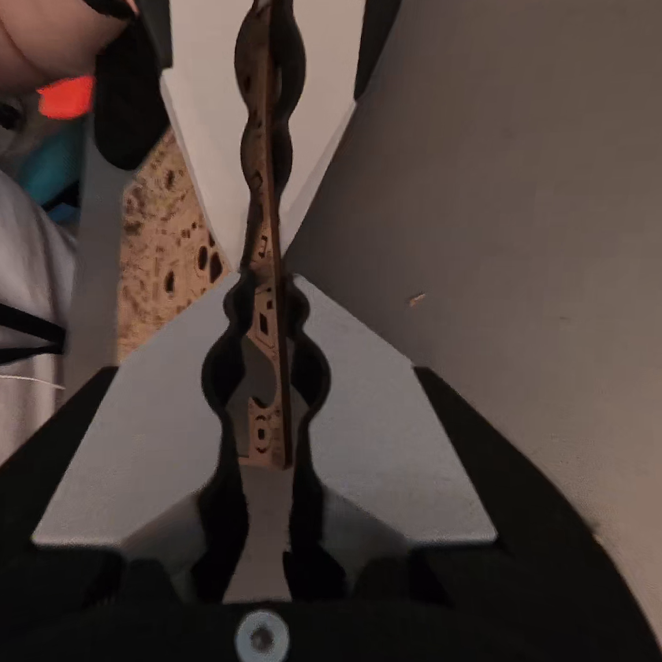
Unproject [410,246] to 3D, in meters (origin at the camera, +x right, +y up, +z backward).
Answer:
(0.031, 0.037, -0.202)

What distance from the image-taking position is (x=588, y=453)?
0.165 meters

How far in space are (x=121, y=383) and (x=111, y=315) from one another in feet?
0.743

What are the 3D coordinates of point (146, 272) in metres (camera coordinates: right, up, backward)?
(-0.102, 0.033, -0.241)

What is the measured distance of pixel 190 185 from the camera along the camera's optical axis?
20.5cm

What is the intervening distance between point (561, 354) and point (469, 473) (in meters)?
0.111

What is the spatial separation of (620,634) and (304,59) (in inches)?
5.93

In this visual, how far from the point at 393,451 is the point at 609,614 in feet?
0.106

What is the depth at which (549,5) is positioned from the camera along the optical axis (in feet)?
0.618

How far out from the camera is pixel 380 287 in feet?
0.674

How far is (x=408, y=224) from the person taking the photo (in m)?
0.203

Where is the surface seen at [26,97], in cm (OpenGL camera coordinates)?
(-130.8, 100.3, -179.3)

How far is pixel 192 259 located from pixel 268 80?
0.263 ft

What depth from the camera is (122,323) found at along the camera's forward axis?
0.874 ft

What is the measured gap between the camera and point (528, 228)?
18.2 cm

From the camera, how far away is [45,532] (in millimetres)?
61

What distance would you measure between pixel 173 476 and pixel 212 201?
9.5cm

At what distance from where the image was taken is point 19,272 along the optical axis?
0.982 ft
